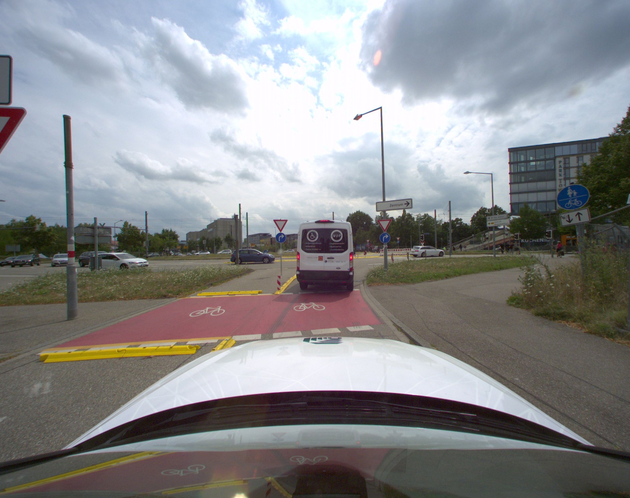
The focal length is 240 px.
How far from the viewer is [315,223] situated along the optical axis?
799 cm

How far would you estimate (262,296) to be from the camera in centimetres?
755

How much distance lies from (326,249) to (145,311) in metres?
5.18

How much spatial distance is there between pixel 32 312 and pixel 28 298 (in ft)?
8.40

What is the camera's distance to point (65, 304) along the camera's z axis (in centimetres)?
699

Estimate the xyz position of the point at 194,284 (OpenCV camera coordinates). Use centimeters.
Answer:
(-471, 138, 890)

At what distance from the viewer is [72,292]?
304 inches

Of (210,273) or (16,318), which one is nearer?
(16,318)

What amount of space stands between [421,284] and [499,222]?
23018mm

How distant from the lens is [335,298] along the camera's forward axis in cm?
725

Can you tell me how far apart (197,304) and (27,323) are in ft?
10.8

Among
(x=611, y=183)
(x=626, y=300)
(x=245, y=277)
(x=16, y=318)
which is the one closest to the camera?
(x=626, y=300)

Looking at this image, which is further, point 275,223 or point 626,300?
point 275,223

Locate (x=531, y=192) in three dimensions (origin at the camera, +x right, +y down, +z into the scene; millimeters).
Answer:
(59672, -15222, 66393)

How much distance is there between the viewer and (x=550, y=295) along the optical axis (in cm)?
489

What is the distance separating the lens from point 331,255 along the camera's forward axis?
25.5 feet

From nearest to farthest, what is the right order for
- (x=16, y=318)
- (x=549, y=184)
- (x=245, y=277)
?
(x=16, y=318), (x=245, y=277), (x=549, y=184)

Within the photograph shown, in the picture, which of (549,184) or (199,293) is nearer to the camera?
(199,293)

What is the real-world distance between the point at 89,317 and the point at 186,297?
236 cm

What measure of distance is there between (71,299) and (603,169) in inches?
1597

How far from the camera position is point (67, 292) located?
848 centimetres

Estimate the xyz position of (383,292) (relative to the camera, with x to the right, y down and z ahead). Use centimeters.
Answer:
(221, 153, 818)

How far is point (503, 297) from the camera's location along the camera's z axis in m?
6.40
